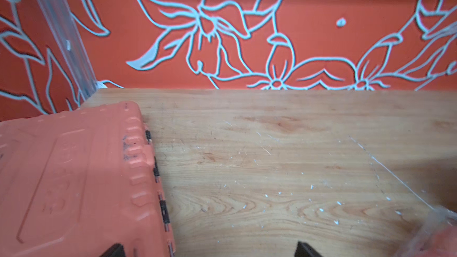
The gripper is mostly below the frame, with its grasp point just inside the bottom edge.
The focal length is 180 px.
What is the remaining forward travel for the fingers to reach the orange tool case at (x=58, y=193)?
2.4 inches
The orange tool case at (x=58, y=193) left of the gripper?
Yes
